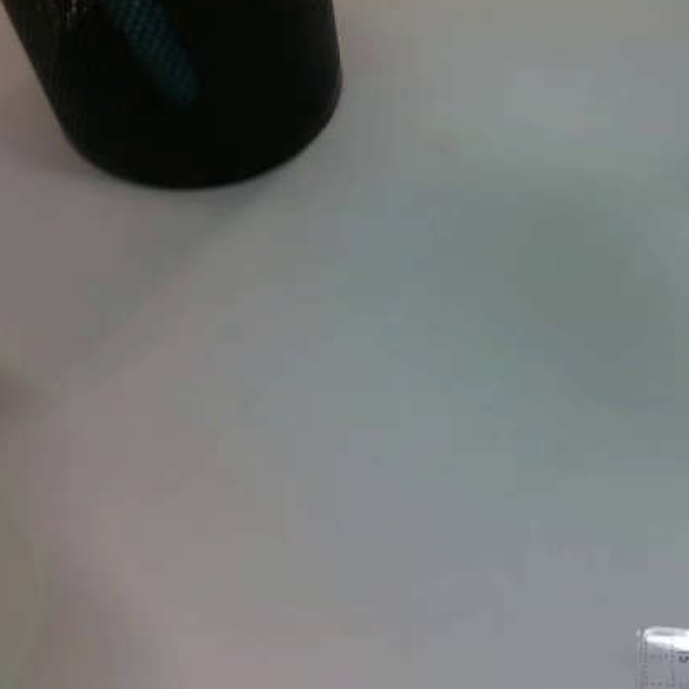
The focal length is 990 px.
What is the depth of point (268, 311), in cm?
25.0
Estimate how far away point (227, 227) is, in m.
0.26
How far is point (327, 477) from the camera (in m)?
0.23
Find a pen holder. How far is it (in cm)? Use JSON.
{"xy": [175, 23], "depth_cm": 22.8}
